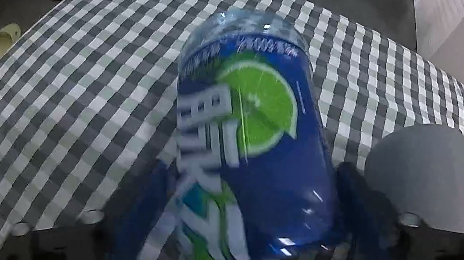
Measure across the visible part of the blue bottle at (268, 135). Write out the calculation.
Actual size ≈ 5.7 cm
Opposite edges: (177, 139), (323, 133)
Size in the image = √((323 − 177)² + (139 − 133)²) = 146 px
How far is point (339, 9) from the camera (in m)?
1.26
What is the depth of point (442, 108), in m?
0.21
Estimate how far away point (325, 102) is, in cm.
18.8
